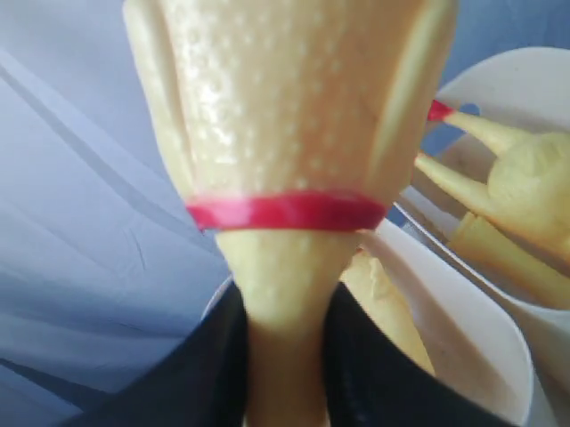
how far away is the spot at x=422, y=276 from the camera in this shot approx. 0.331 m
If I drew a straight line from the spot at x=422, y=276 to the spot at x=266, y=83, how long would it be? approx. 0.281 m
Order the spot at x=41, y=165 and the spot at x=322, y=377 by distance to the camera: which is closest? the spot at x=322, y=377
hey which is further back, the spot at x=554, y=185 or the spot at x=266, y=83 the spot at x=554, y=185
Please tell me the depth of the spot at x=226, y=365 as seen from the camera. approx. 0.078 m
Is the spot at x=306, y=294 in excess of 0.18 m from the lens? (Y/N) N
